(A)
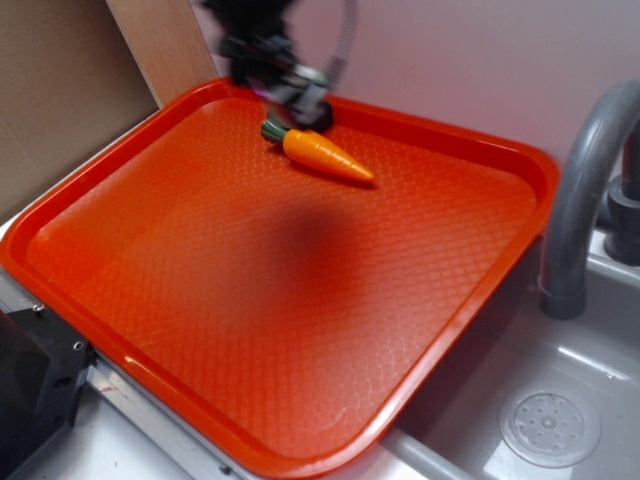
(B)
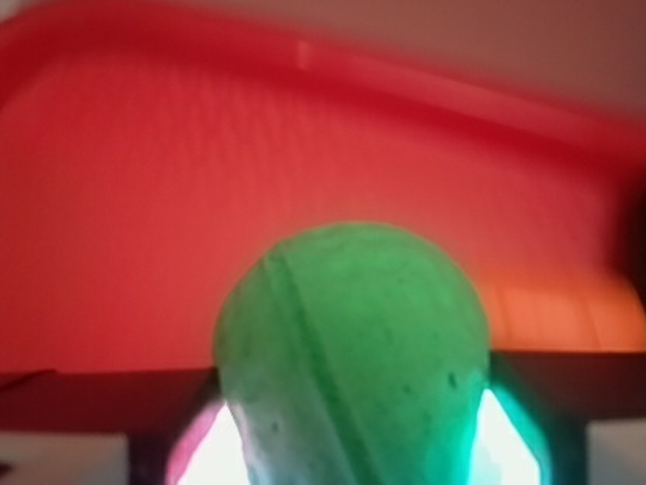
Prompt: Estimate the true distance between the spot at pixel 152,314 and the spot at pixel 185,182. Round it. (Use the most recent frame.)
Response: Approximately 5 cm

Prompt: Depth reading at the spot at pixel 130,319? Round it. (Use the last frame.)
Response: Approximately 17 cm

